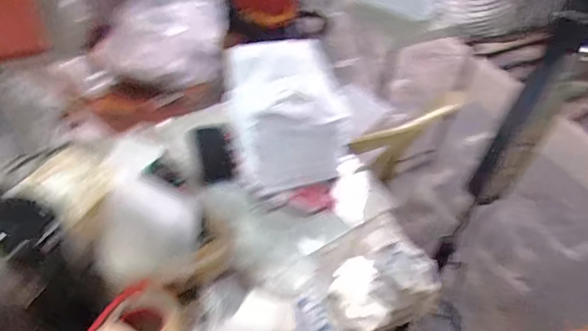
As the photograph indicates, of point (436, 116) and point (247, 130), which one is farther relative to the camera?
point (436, 116)

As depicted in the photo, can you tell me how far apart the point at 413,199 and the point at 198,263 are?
53.56 inches

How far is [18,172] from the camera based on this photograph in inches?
33.70

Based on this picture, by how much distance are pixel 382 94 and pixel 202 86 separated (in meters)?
1.069

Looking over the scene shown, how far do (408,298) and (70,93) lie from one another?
1.873m

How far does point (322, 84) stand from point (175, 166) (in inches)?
13.12

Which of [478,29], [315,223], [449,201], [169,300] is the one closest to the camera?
[169,300]

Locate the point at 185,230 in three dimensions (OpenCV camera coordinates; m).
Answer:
(-0.181, 0.109, 0.717)

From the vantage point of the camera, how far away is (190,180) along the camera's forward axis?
0.836m

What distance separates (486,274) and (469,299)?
0.150m

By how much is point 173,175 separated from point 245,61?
10.60 inches

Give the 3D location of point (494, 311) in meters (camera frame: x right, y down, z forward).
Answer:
(0.678, 0.492, 1.449)

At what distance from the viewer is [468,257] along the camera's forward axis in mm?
1601

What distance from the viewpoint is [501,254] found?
162.7 cm

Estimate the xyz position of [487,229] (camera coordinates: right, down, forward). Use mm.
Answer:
(755, 249, 1674)

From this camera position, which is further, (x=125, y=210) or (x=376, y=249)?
(x=376, y=249)

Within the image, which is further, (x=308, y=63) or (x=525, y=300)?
(x=525, y=300)

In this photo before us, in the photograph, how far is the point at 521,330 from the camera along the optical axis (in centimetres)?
141.2

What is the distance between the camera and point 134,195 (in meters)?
0.704

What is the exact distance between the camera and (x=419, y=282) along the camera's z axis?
71.7 cm

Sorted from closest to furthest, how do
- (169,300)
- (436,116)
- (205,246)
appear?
(169,300) → (205,246) → (436,116)

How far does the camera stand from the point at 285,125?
74.7 centimetres

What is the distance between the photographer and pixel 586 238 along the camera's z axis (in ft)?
5.610
